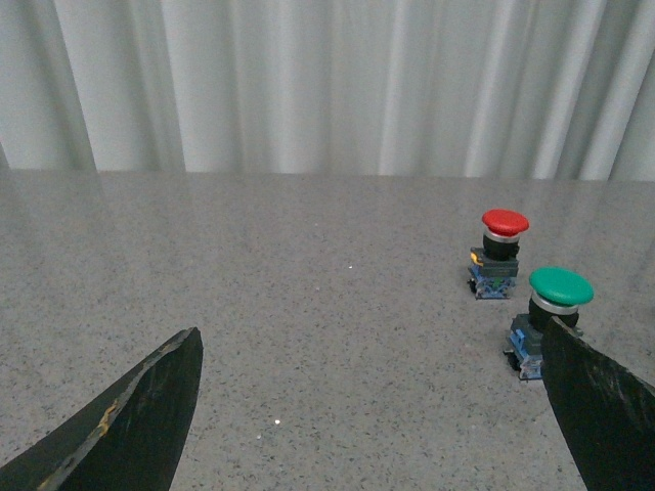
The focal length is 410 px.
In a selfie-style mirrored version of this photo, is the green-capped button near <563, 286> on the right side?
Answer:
no
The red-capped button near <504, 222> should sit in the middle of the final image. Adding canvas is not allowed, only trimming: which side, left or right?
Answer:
left
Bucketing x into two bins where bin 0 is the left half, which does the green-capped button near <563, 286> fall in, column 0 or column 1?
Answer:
column 1
